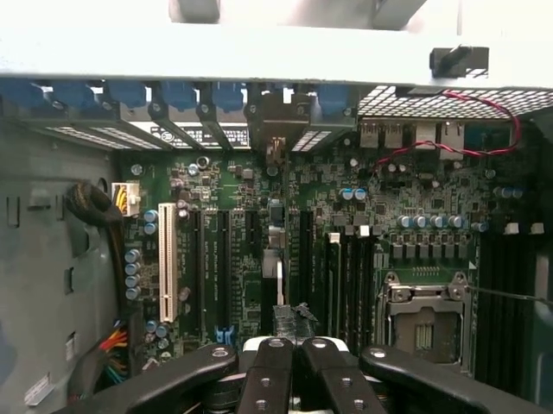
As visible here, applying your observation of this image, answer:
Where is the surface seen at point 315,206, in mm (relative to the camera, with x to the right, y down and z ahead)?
(30, -3, 259)

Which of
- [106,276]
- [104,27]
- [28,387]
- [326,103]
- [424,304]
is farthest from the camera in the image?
[424,304]

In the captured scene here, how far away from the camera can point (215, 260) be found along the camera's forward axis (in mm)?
256

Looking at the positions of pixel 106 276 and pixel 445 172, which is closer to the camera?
pixel 106 276

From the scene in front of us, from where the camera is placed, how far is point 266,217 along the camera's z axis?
25.8 cm

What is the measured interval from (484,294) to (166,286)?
0.25 metres

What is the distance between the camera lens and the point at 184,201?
245 mm

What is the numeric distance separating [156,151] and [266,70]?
0.553ft

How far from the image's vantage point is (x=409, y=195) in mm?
261

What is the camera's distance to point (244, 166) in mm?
255

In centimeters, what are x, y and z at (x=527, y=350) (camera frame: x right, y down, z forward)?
(20.3, 11.3, 27.2)

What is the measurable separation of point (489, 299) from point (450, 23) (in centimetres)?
22.6

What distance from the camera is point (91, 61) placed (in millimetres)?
102

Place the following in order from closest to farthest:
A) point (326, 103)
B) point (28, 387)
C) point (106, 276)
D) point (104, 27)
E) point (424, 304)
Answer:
1. point (104, 27)
2. point (326, 103)
3. point (28, 387)
4. point (106, 276)
5. point (424, 304)

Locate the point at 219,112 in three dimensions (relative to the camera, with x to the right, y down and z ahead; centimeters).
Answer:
(-2.4, -4.2, 14.5)

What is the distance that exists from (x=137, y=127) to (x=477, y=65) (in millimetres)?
144

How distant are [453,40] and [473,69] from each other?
0.037 feet

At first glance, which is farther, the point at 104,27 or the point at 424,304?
the point at 424,304

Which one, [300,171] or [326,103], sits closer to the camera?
[326,103]

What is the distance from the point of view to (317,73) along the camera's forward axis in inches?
4.15

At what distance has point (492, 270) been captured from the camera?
0.27 meters

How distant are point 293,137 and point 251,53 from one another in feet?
0.25

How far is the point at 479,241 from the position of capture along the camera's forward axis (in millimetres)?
267
